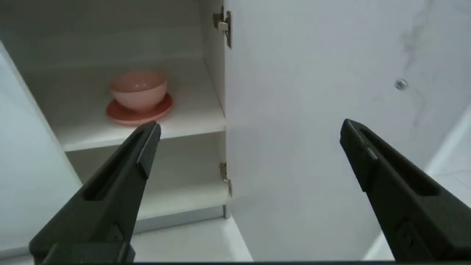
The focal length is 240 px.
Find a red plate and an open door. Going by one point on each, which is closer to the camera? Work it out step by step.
Red plate: pixel (160, 111), depth ≈ 57.8 cm
Open door: pixel (316, 111), depth ≈ 24.4 cm
Comparison: 24.4 < 57.8
Closer: open door
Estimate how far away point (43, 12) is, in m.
0.706
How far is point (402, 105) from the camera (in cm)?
15.8
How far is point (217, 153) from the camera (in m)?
0.841
